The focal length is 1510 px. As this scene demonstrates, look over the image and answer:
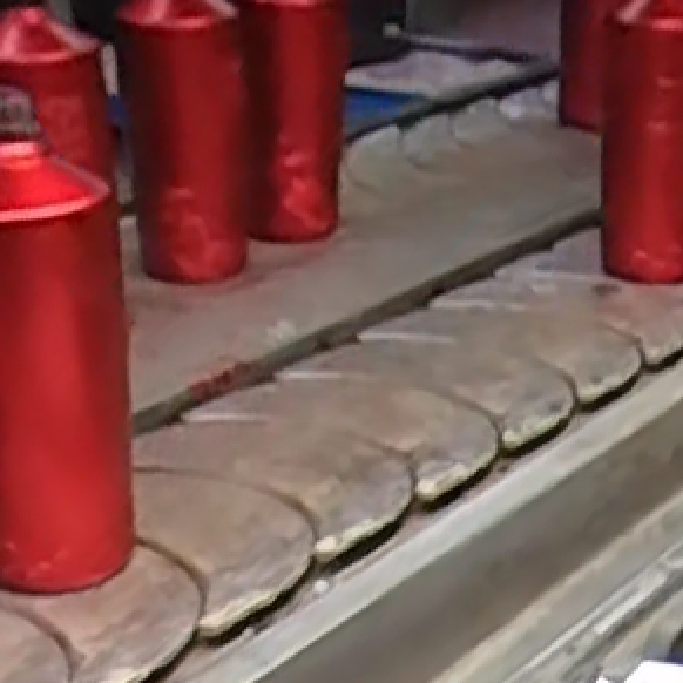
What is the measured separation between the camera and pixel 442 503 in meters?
0.779

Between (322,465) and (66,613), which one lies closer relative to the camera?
(66,613)

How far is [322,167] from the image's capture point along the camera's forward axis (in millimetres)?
1165

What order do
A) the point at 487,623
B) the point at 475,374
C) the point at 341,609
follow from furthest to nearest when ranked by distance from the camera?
the point at 475,374, the point at 487,623, the point at 341,609

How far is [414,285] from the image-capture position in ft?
3.478

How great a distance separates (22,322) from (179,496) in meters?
0.168

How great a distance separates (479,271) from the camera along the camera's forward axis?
1.119m

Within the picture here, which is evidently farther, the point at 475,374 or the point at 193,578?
the point at 475,374

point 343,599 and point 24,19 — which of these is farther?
point 24,19

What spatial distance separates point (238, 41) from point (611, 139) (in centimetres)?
27.5

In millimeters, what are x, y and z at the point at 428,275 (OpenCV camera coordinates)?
(62, -46, 1078)

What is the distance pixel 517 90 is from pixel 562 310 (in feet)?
2.081

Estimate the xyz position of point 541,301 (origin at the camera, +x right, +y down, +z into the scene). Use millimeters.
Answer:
(141, -28, 1069)

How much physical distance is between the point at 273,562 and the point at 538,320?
1.197 ft

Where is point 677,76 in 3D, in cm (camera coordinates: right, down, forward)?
(22.6, -17.8, 102.4)

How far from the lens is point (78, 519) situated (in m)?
0.707

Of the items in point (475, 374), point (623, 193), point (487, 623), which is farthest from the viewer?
point (623, 193)

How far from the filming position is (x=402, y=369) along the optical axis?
95.3 cm

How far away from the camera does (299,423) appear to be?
88.5cm

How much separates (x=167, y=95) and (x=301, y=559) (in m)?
0.459

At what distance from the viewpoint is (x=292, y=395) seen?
0.920m

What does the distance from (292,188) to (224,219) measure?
0.304ft

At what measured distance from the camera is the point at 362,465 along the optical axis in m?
0.821
